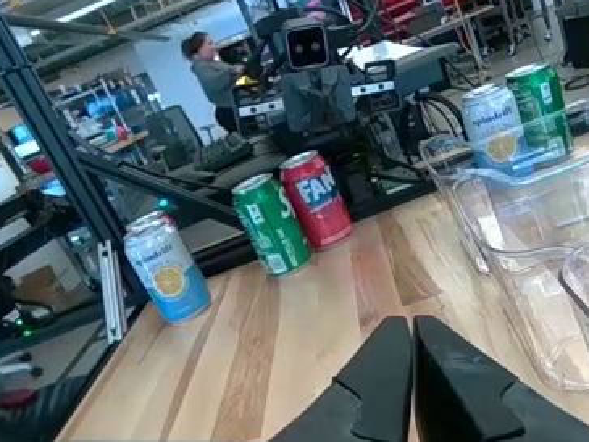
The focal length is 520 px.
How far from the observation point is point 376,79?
592 mm

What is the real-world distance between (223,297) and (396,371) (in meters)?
0.638

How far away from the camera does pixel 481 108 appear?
2.004 feet

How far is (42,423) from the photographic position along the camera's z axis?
584 millimetres

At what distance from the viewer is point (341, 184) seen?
2.495 feet

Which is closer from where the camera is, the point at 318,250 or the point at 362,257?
the point at 362,257

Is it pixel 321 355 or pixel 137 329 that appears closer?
pixel 321 355

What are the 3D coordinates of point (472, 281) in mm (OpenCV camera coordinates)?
(166, 56, 467)

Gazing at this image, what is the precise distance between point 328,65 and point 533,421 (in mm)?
574

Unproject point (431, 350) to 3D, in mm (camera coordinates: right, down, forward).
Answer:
(23, 21, 82)

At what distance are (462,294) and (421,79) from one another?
0.814 meters

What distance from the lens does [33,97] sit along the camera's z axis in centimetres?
73.6

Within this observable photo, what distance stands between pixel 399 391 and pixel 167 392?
1.615ft

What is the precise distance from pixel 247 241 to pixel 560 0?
15.800 ft

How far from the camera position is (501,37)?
471.5 cm

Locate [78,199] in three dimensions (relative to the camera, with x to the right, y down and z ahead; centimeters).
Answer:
(-29.6, -2.9, 76.9)

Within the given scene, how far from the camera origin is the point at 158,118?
425.5 centimetres

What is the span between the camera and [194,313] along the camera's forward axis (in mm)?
676

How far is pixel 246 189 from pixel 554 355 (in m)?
0.411

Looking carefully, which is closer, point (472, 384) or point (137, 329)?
point (472, 384)

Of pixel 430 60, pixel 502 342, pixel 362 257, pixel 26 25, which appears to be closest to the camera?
pixel 502 342

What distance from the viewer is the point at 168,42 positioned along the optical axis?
14.808ft

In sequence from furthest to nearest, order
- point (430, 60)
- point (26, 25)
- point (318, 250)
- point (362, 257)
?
point (26, 25)
point (430, 60)
point (318, 250)
point (362, 257)
